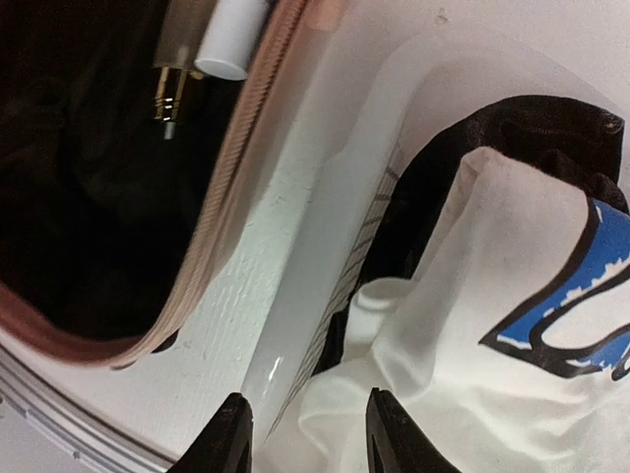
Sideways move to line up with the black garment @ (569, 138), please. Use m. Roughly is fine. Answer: 0.08 metres right, roughly.
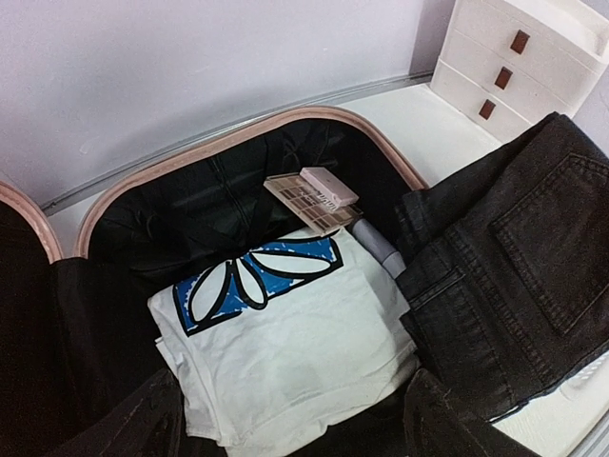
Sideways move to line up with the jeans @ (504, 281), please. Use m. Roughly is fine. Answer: 0.19 metres right, roughly.
